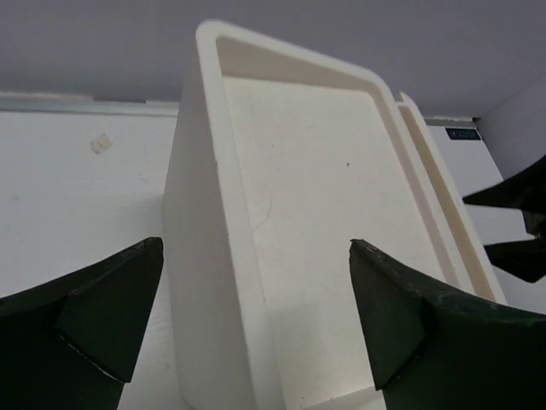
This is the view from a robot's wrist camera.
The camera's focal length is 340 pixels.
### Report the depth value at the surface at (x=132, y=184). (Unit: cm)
Its depth is about 45.6cm.

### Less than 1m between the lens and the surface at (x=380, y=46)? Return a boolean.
True

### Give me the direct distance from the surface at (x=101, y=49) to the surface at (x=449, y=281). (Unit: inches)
About 18.8in, straight-line.

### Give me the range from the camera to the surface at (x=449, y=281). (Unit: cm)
25.7cm from the camera.

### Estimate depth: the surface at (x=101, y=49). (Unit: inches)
Estimated at 17.1in.

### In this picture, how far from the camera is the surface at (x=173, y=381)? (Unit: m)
It's 0.377m away.

